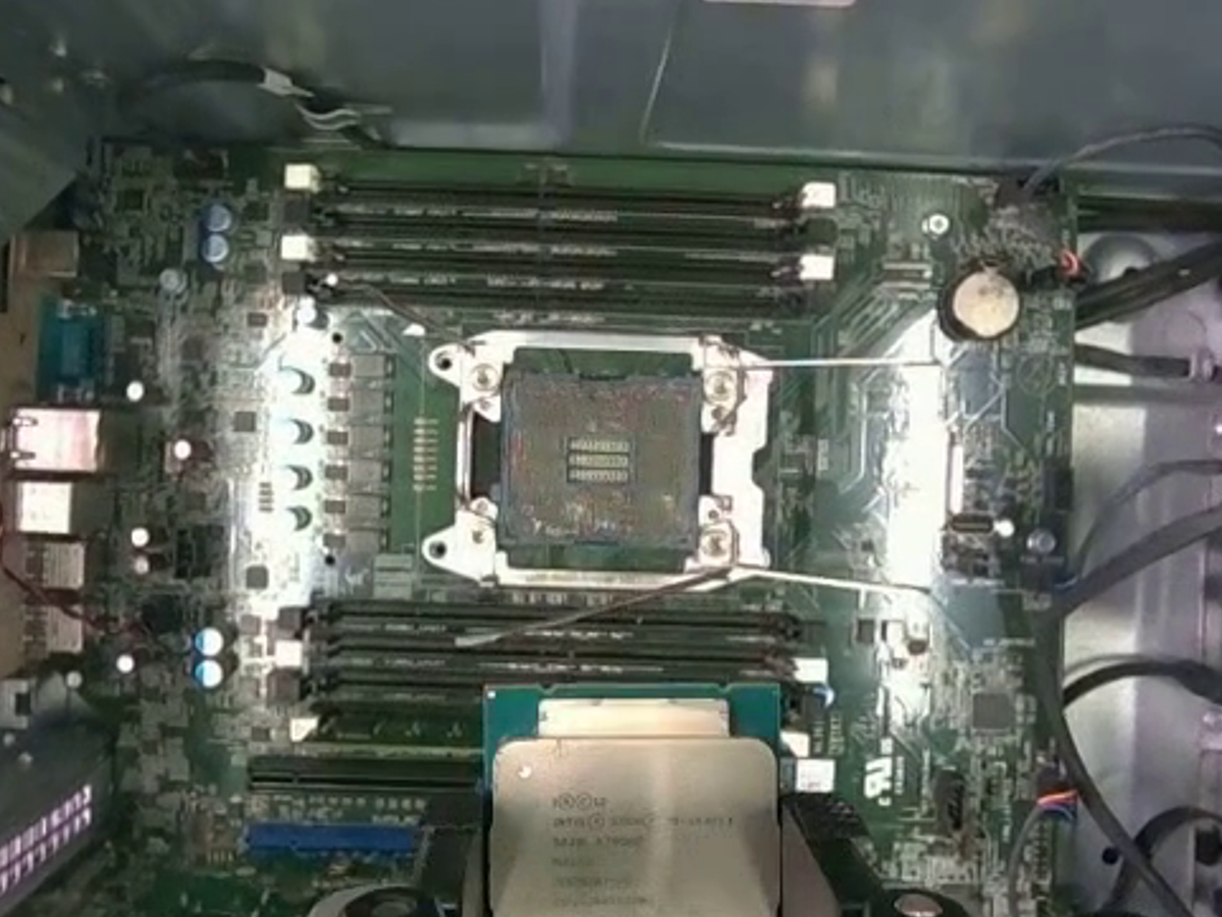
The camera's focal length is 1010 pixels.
Of the dark square socket and the chip, which sits deeper in the scene? Answer: dark square socket
Do you know how wide the dark square socket is (inches)? A rough figure will do. Leave out the unit. Answer: 2
